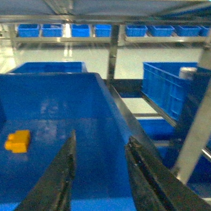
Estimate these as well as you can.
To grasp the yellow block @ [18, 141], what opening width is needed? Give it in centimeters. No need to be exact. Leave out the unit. 6
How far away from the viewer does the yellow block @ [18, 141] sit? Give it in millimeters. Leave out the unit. 512
